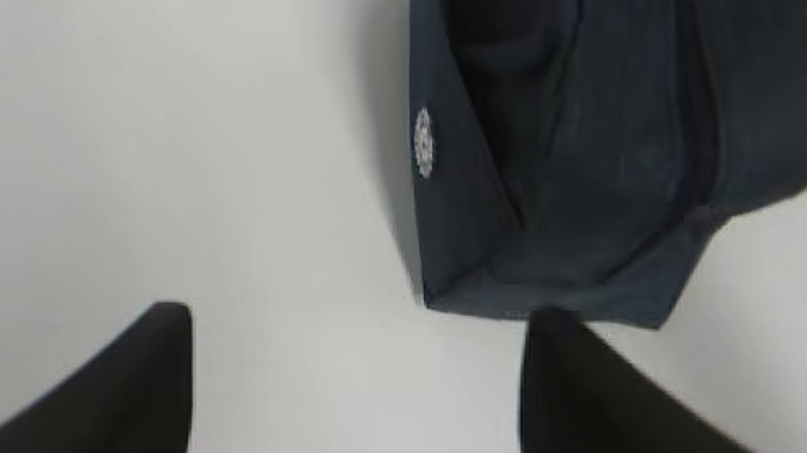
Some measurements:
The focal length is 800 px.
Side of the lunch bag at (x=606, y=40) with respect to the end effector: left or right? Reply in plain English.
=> To center on the lunch bag at (x=606, y=40), the arm must translate right.
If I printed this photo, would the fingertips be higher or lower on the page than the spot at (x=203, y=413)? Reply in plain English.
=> In the photo, the fingertips appear higher than the spot at (x=203, y=413).
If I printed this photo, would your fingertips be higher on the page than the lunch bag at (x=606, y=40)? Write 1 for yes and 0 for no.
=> 0.
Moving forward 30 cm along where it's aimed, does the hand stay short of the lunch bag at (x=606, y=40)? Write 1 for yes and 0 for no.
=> 0
